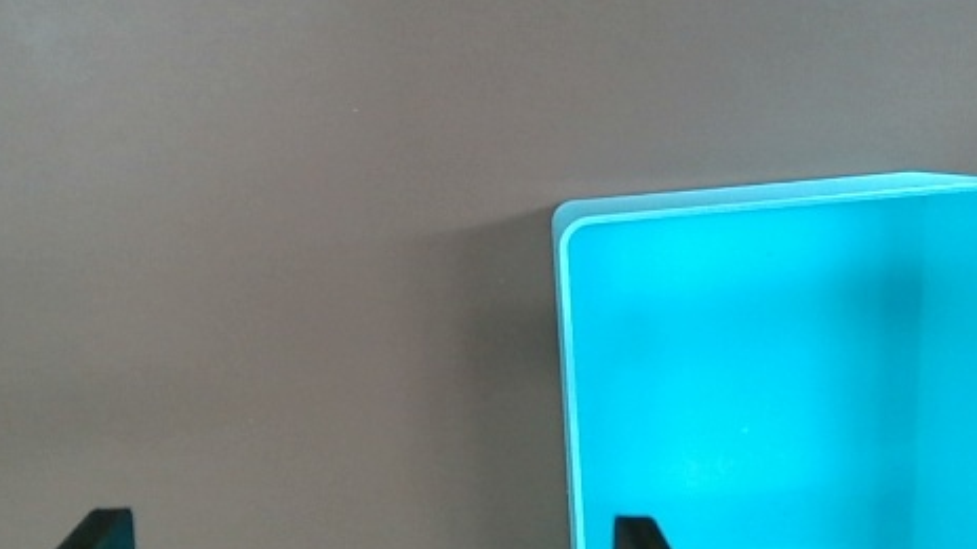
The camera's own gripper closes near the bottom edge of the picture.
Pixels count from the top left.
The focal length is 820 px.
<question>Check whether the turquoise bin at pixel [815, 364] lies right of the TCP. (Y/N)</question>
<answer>Y</answer>
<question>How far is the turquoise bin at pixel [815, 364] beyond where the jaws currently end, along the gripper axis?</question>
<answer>Roughly 33.2 cm ahead of the tips.</answer>
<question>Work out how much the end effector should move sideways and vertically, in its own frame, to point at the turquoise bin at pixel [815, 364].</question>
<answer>Shift 25.0 cm to the right and 5.9 cm down.</answer>
